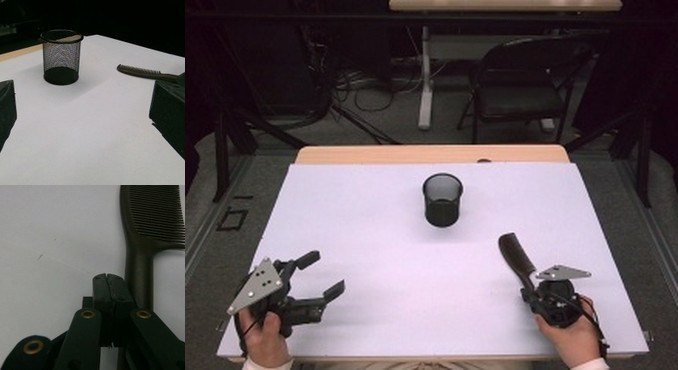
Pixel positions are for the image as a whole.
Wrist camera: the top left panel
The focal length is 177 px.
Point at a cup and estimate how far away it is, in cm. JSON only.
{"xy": [62, 57], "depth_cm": 35.5}
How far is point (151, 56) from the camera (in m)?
0.563
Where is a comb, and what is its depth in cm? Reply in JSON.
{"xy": [143, 72], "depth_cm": 43.3}
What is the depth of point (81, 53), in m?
0.559
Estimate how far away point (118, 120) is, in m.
0.301
